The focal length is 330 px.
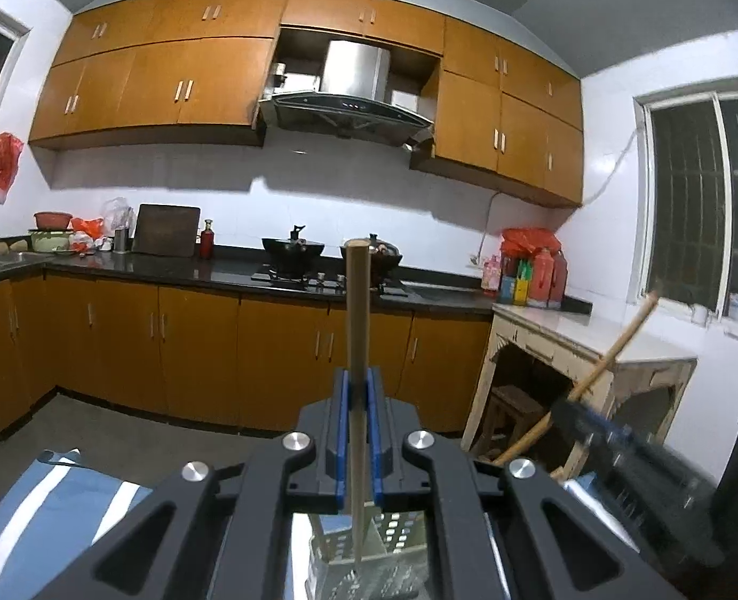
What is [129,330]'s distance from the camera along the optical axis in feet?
3.974

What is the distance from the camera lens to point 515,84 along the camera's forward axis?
1.529 m

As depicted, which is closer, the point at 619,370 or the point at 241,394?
the point at 619,370

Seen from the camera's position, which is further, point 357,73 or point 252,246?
point 252,246

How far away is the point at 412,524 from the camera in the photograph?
280mm

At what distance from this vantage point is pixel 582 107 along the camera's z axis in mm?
1653

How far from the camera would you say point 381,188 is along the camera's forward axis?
188.2 cm

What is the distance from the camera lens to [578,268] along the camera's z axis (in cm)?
183.1

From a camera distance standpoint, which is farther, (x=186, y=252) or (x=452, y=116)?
(x=186, y=252)

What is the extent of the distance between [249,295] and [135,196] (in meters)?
1.161

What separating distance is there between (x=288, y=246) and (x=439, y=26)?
1.558 m

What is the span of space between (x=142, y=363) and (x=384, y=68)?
193.9 cm

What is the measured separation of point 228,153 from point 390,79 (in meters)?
1.109

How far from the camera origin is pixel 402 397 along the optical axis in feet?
5.068

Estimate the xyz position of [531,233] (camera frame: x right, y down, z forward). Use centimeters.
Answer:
(110.1, -44.9, 199.7)

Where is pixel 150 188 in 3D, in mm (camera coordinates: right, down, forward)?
(-1327, -683, 1593)

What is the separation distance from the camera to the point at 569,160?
5.573 ft

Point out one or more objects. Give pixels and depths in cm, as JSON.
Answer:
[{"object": "cabinets", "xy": [156, 88], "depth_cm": 116.6}]
